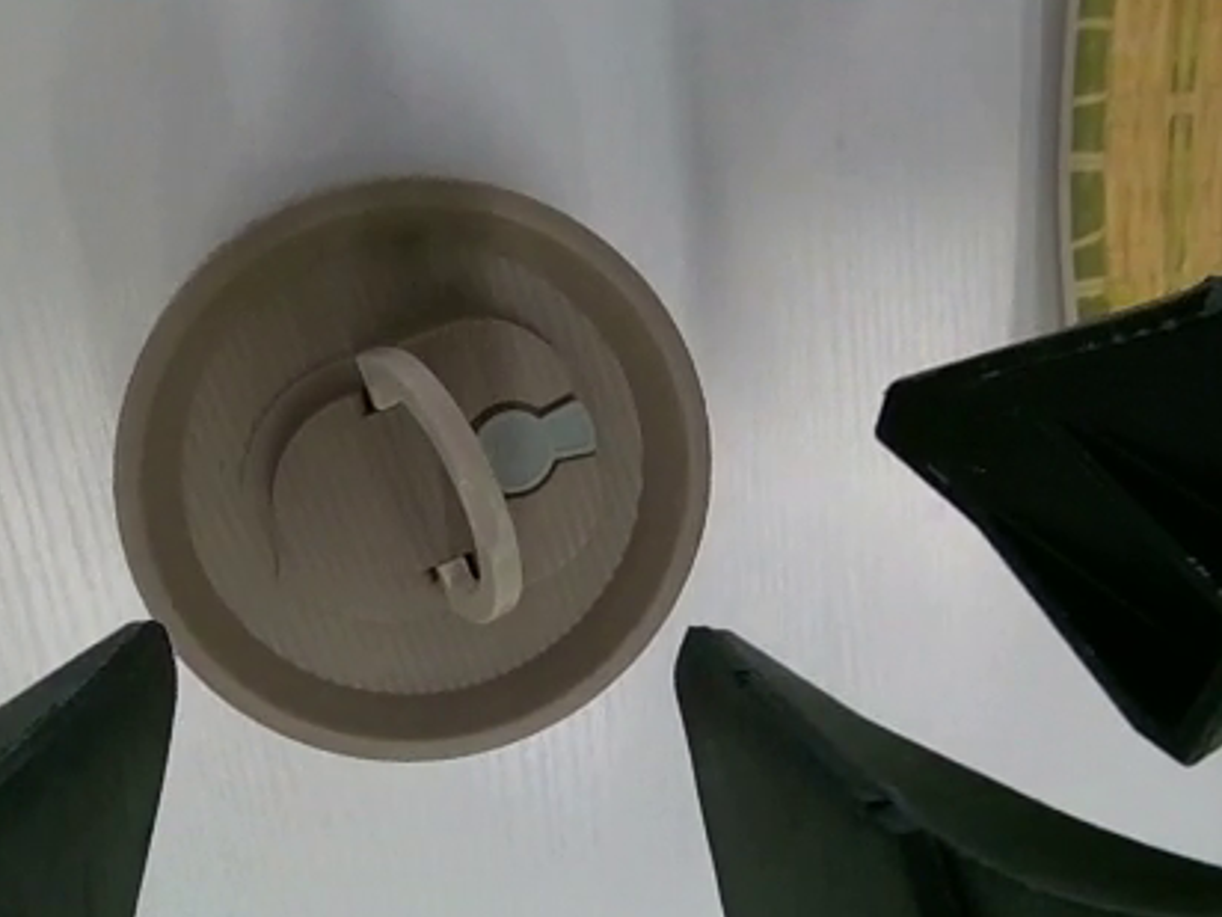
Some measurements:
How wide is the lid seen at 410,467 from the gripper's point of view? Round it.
It measures about 11 cm.
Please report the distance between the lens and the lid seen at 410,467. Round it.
Roughly 22 cm.
